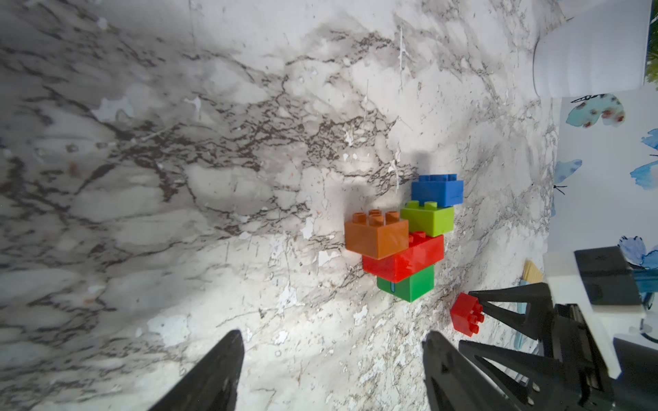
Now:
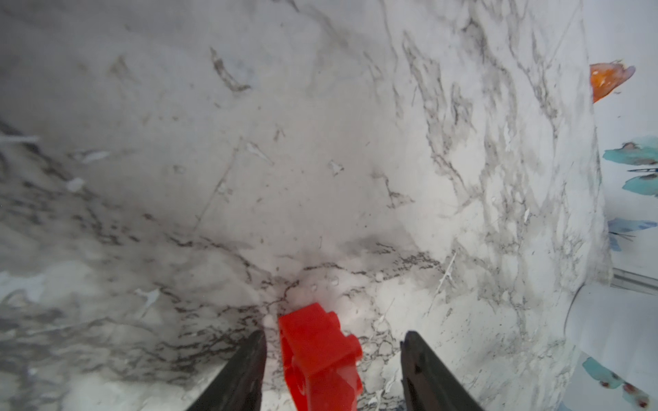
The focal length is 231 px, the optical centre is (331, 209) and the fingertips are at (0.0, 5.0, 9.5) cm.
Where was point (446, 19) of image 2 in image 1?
out of view
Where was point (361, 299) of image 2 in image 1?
[342, 84]
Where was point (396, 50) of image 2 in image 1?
out of view
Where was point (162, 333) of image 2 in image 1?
[219, 130]
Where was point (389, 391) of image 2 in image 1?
[400, 160]
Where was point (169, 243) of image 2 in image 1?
[184, 59]
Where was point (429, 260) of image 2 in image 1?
[380, 39]
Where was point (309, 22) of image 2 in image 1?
out of view
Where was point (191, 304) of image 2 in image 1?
[224, 106]
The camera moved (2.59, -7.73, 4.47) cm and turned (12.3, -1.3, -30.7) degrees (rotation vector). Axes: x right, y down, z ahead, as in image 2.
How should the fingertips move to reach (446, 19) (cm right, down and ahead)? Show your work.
Same point in image 1: out of view, so can't triangulate
Depth by eye: about 12.1 cm
Right of the camera: about 6.0 cm
Down from the camera: about -9.3 cm
Offset = (right, down, depth) - fingertips = (6.0, -9.3, 12.1) - (0.0, 5.0, 9.5) = (6.0, -14.3, 2.6) cm
If I closed now, would that point be between the fingertips? no
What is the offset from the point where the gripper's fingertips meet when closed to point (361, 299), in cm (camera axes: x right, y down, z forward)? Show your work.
Same point in image 1: (342, 84)
Lens distortion: small, but non-square pixels can throw off triangulation
Depth by eye: about 12.7 cm
Right of the camera: about 1.6 cm
Down from the camera: about 4.6 cm
Offset = (right, down, depth) - fingertips = (1.6, 4.6, 12.7) - (0.0, 5.0, 9.5) = (1.6, -0.4, 3.2) cm
If I closed now, would that point be between the fingertips? no
